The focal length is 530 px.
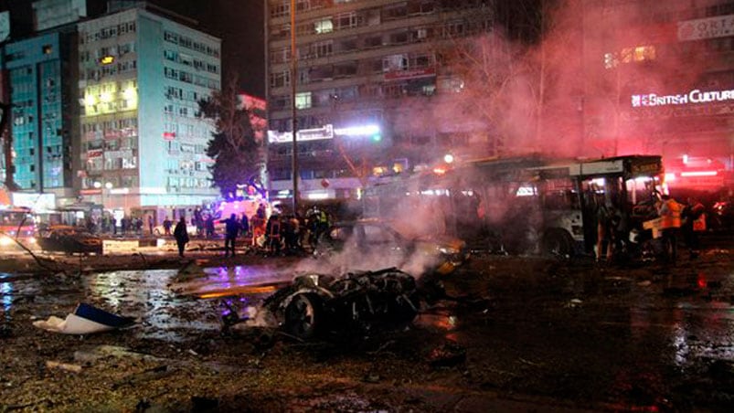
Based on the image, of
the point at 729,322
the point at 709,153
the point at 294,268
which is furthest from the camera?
the point at 709,153

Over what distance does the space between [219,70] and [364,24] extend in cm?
3313

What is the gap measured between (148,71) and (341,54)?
27.9 metres

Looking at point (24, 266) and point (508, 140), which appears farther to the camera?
point (508, 140)

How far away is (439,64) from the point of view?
44875 mm

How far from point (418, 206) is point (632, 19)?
23571 mm

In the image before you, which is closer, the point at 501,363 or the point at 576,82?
the point at 501,363

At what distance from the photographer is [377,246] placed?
11.1m

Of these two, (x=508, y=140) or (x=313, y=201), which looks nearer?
(x=508, y=140)

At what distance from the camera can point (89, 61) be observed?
69.3 m

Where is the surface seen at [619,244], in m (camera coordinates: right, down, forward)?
(6.50, 0.98, 13.69)

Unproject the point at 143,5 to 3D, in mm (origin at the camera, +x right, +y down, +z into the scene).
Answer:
(-27646, -24983, 65875)

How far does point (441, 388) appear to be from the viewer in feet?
15.7

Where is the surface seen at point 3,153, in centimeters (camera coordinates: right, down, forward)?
(-5185, -762, 7575)

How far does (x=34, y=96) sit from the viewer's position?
235 feet

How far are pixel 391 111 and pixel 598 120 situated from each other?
20.6m

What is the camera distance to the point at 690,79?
3384 cm

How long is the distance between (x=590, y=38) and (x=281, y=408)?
26954 millimetres

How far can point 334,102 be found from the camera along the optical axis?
168 ft

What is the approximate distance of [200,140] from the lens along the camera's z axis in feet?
236

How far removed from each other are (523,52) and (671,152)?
1520cm

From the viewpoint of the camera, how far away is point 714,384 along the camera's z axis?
4.69m

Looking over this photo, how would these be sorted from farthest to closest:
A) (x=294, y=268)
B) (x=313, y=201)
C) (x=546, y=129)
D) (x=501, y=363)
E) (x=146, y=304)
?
(x=313, y=201) > (x=546, y=129) > (x=294, y=268) > (x=146, y=304) > (x=501, y=363)
